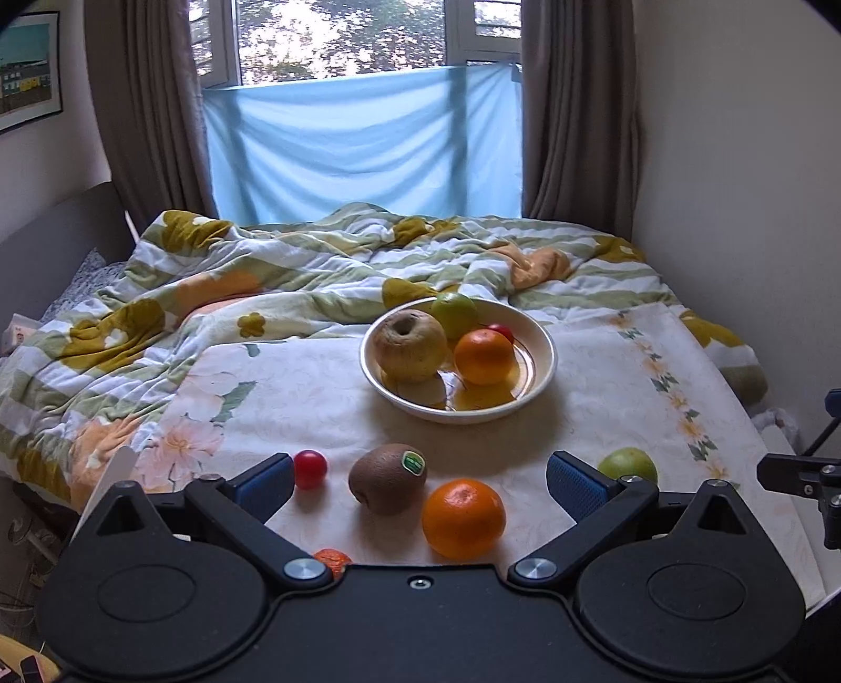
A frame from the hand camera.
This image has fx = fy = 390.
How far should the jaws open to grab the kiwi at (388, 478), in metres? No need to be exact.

About 0.06m across.

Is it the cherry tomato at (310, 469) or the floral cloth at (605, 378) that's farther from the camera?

It would be the floral cloth.

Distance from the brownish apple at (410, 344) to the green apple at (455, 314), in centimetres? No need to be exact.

approx 9cm

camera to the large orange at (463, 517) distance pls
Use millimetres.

Depth: 235mm.

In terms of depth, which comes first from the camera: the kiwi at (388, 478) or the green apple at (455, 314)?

Pretty sure it's the kiwi.

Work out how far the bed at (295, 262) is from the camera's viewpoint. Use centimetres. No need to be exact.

Roughly 96cm from the viewpoint.

